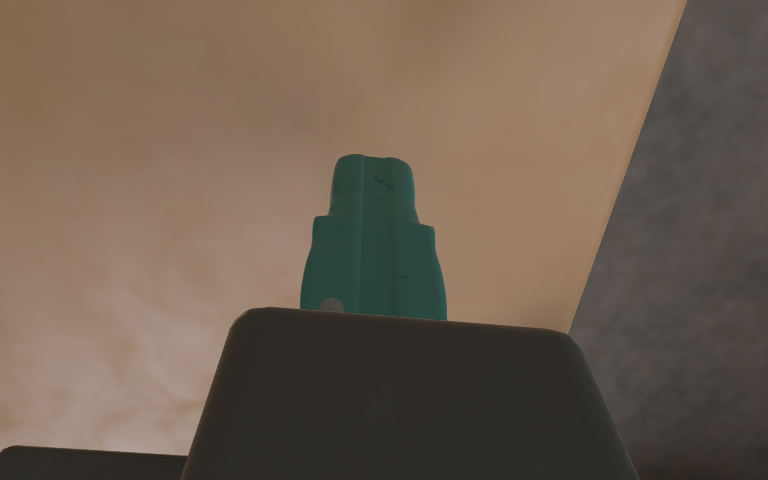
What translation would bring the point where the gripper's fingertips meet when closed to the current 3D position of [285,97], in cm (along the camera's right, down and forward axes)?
(-2.9, -3.1, 2.5)

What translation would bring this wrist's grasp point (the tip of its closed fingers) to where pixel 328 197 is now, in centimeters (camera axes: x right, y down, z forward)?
(-1.7, 0.1, 4.4)

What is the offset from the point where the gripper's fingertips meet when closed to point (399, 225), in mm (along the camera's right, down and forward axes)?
(7, 13, -39)

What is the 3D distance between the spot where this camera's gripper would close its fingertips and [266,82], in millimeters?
54

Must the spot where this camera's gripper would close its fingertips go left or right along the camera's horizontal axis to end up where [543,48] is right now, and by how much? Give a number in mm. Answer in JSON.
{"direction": "right", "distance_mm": 55}

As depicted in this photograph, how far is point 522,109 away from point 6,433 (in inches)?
10.82

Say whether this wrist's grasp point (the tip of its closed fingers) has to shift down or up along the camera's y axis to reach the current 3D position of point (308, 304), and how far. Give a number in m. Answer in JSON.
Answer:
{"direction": "down", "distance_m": 0.028}

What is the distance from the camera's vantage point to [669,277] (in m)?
1.20

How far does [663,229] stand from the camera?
1136 millimetres

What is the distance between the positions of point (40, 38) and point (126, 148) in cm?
4.1

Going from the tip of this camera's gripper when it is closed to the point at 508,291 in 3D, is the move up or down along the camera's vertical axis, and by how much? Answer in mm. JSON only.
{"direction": "down", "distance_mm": 38}

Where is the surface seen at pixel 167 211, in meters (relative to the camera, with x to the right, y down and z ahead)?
(-0.080, -0.011, 0.214)

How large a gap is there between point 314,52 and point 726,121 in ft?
3.46

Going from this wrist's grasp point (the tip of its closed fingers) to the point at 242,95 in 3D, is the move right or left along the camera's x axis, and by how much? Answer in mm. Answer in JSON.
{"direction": "left", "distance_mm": 43}

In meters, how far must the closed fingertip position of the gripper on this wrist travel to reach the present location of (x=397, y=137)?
0.04

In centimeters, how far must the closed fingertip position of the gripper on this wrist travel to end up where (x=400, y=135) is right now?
3.9

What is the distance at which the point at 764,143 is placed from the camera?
3.429ft

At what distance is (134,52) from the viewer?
0.18 metres

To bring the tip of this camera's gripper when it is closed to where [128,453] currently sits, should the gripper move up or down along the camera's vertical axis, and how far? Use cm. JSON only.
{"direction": "down", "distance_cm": 3.9}

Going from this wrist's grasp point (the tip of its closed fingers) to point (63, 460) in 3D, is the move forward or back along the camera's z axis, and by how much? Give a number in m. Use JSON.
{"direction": "back", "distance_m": 0.108}
